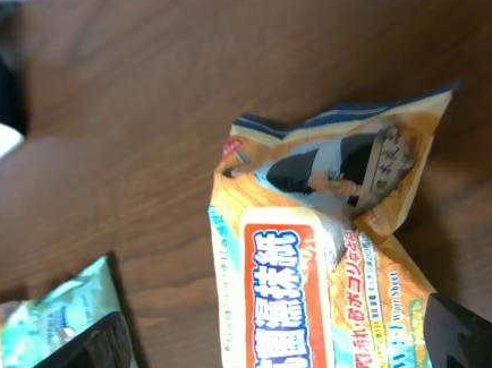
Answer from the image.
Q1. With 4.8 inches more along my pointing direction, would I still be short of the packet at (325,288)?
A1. no

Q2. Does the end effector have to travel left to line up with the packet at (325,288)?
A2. no

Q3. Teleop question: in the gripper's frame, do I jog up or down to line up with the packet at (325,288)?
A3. down

